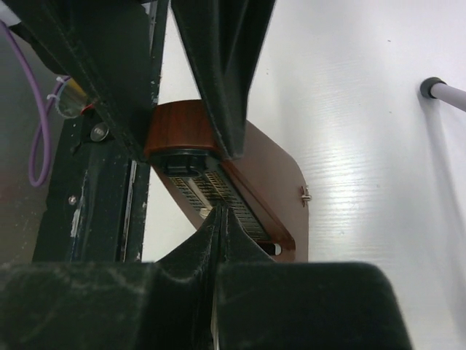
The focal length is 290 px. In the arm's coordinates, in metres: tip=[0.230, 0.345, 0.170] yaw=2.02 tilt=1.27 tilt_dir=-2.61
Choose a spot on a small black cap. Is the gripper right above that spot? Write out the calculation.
Small black cap: pixel (429, 82)
Going straight down, the gripper lands at: (267, 253)
Error right in the image ≈ 0.177 m
Error up in the image ≈ 0.157 m
Image right, in the arm's axes = (cos(yaw), sin(yaw)) = (cos(2.02), sin(2.02)) = (-0.434, 0.901)
Image up, in the arm's axes = (-sin(yaw), cos(yaw)) = (-0.901, -0.434)
Move = error right · image right + error up · image up = 0.177 · (-0.434, 0.901) + 0.157 · (-0.901, -0.434) = (-0.218, 0.091) m
Goal = tip + move = (0.230, 0.345) + (-0.218, 0.091) = (0.012, 0.436) m
Distance to move = √((-0.218)² + 0.091²) = 0.236 m
Lined up (within 0.02 m)? 0.236 ≥ 0.02, so no
